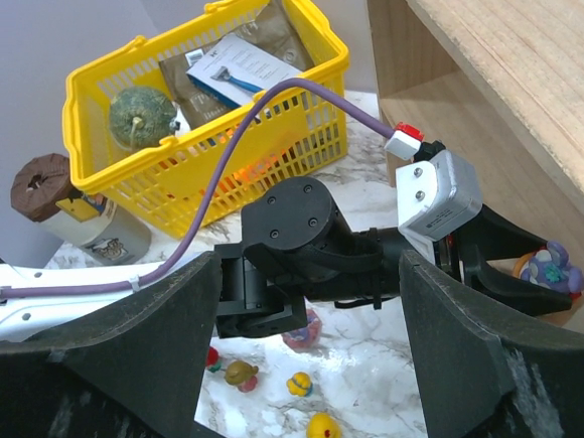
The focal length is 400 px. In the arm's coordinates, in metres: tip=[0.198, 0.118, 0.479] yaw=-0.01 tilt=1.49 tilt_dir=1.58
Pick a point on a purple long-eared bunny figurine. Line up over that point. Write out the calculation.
Purple long-eared bunny figurine: pixel (549, 270)
Where the gripper would land: (394, 420)
Gap right in the image ≈ 0.147 m
Gap up in the image ≈ 0.065 m
Image right, in the arm's axes = (cos(yaw), sin(yaw)) = (cos(-0.01), sin(-0.01)) = (1.000, -0.010)
Image up, in the arm's axes = (-sin(yaw), cos(yaw)) = (0.010, 1.000)
Move = gap right × image right + gap up × image up = 0.147 × (1.000, -0.010) + 0.065 × (0.010, 1.000) = (0.148, 0.064) m
Target = tip + move = (0.198, 0.118) + (0.148, 0.064) = (0.346, 0.182) m
Length of the move = √(0.148² + 0.064²) = 0.161 m
Lined up to begin with (within 0.02 m)? 0.161 ≥ 0.02, so no
